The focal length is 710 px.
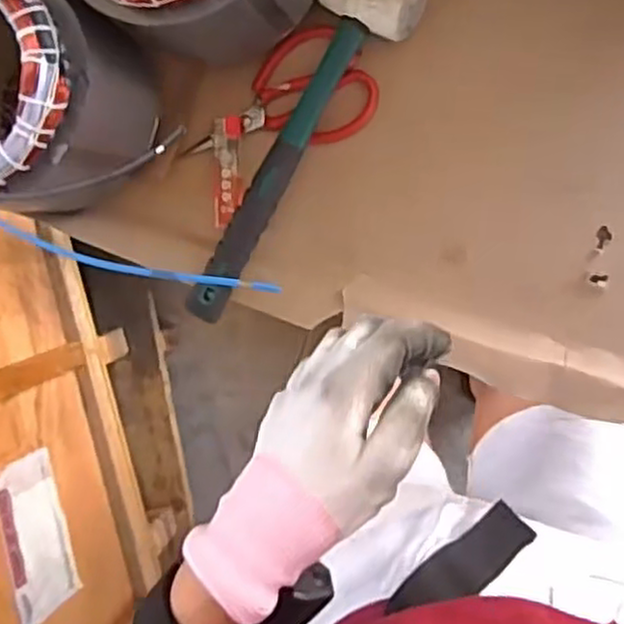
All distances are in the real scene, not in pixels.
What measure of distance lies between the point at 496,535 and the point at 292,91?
0.338m

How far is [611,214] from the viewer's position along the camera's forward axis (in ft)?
1.599

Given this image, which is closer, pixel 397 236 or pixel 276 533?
pixel 276 533

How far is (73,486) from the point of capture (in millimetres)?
1111

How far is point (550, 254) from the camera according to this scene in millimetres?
497

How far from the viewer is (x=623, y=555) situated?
1.643 feet

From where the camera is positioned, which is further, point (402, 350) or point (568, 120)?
point (568, 120)

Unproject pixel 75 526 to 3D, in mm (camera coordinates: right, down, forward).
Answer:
(-327, 287, 1095)

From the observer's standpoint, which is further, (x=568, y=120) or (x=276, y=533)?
(x=568, y=120)

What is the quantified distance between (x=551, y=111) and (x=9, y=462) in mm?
814

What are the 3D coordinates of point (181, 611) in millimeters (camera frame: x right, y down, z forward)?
(-53, 122, 331)

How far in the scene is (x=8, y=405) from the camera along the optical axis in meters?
1.021

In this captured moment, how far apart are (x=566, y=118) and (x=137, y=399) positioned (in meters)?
0.987

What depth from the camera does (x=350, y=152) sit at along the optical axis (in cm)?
52.1

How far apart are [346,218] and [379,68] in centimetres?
11.5

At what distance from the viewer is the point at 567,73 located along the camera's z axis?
47.2 centimetres

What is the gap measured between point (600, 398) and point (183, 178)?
34.1 cm

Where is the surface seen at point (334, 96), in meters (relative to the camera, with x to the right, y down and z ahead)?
(0.017, -0.163, 0.514)

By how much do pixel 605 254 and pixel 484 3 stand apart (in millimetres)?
200

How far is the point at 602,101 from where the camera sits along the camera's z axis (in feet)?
1.546

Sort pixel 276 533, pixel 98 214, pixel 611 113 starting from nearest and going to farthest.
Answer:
pixel 276 533
pixel 611 113
pixel 98 214

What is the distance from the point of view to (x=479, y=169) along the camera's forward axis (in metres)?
0.505

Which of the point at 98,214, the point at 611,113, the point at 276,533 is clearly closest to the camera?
the point at 276,533
